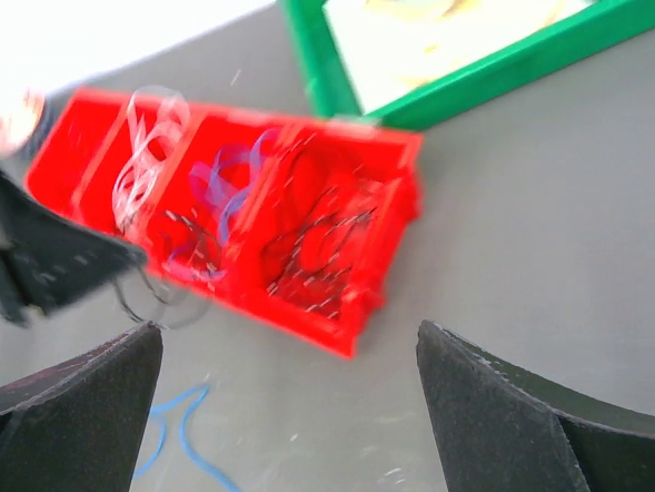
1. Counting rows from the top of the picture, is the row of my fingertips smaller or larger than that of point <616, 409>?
Smaller.
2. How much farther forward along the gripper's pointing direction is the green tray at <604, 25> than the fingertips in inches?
About 11.8 in.
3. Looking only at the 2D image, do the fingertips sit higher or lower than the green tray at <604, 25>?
Lower.
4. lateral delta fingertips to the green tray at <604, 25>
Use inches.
10.0 in right.
